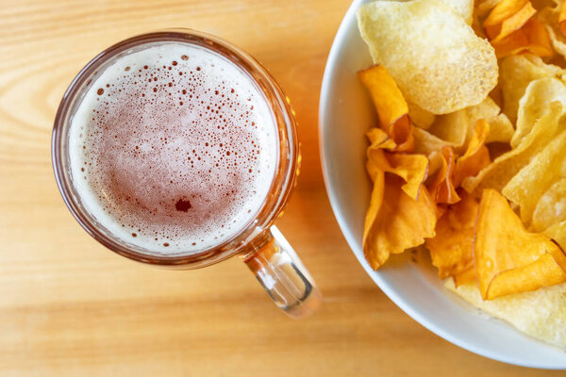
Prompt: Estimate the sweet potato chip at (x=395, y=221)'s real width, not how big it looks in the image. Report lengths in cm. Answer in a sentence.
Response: Width-wise, the sweet potato chip at (x=395, y=221) comes in at 3.4 cm.

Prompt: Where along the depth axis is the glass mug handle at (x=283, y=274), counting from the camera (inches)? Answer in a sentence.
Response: The glass mug handle at (x=283, y=274) lies at roughly 12.6 in from the camera.

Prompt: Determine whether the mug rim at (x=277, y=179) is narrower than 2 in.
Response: No

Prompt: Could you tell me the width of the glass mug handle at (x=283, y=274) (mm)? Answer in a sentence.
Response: Width-wise, the glass mug handle at (x=283, y=274) comes in at 16 mm.

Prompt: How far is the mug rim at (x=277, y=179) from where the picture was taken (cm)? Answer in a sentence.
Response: From the lens, the mug rim at (x=277, y=179) is about 31.6 cm away.

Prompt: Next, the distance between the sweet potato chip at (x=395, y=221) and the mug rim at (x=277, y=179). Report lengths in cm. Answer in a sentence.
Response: Measured point to point, the sweet potato chip at (x=395, y=221) and the mug rim at (x=277, y=179) are 4.6 cm apart.

